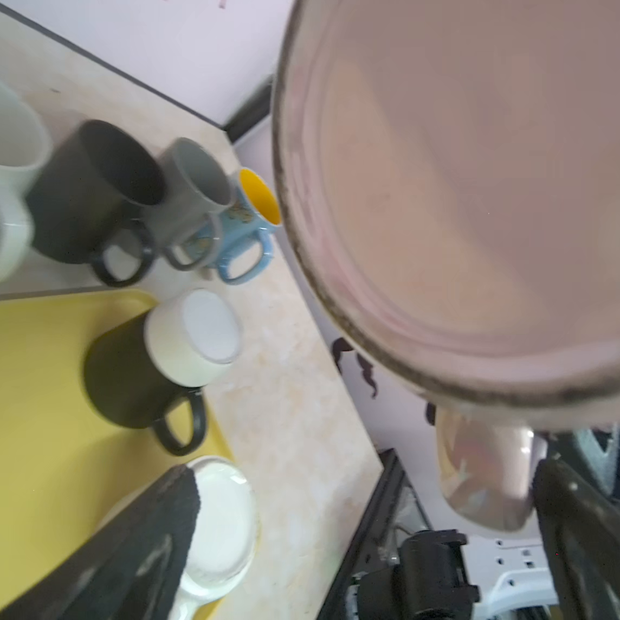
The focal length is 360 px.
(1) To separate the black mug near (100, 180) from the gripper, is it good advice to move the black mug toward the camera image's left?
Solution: Yes.
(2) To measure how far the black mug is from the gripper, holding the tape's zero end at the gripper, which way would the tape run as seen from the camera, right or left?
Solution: Left.
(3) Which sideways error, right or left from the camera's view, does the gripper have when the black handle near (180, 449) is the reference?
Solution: Right.
